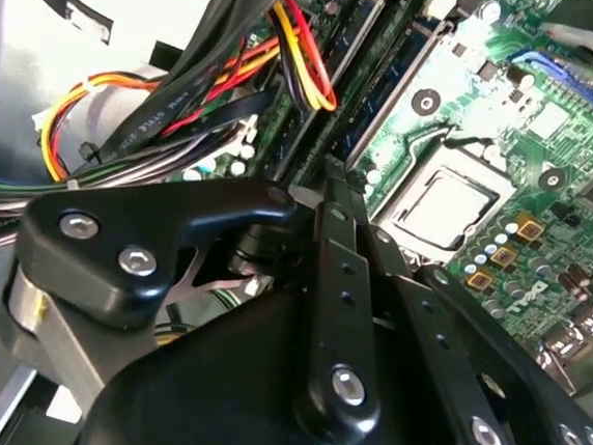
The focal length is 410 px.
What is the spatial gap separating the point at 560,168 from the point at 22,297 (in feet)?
0.674

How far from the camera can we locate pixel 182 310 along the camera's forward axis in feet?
0.812

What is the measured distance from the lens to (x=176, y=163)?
12.5 cm

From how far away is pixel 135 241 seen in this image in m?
0.076

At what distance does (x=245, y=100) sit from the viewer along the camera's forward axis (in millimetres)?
125

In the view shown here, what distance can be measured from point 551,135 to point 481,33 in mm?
58

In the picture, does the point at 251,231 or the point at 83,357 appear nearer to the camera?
the point at 83,357

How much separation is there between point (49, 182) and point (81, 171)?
114mm

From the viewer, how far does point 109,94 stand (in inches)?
7.16

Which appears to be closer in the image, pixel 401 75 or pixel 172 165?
pixel 172 165

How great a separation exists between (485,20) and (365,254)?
103 millimetres

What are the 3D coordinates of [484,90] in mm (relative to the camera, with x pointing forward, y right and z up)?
(164, 76, 54)

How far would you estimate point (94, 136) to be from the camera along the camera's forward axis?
192mm

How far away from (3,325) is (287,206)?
0.068 meters

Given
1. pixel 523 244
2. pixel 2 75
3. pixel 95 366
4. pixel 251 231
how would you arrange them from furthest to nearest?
pixel 523 244 > pixel 2 75 > pixel 251 231 > pixel 95 366

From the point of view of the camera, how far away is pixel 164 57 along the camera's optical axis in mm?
116

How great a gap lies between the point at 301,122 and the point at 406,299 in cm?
8.3

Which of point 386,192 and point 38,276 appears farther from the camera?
point 386,192

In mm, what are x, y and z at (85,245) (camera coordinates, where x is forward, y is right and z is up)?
(70, -36, -4)

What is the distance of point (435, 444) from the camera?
0.066 meters

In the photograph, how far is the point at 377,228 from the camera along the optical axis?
0.130m

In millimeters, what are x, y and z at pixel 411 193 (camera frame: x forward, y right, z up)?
(185, 52, 13)

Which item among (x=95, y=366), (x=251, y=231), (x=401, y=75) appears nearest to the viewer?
(x=95, y=366)
